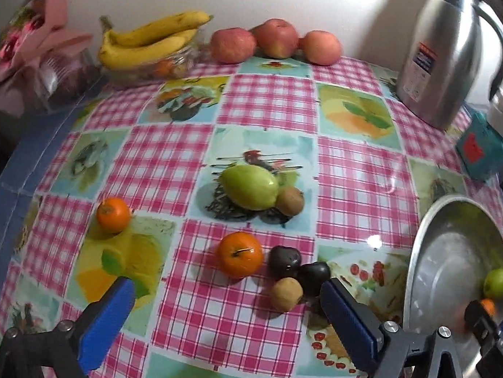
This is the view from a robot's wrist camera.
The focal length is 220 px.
Q1. Which is the smaller physical object here, the small orange at (239, 252) or the kiwi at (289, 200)?
A1. the kiwi

Q2. In the image, to move the small orange at (239, 252) to the green pear-shaped fruit at (251, 187), is the direction down or up?
A2. up

Q3. Measured from the camera's view, what's the offset of the green pear-shaped fruit at (251, 187) from the kiwi at (289, 200) in left/right, up/down and forward/back?
A3. left: 3.3 cm; up: 1.0 cm; back: 0.1 cm

Q4. With the gripper camera view in mind, would the green pear-shaped fruit at (251, 187) be narrower than 2 cm? Answer yes or no.
A4. no

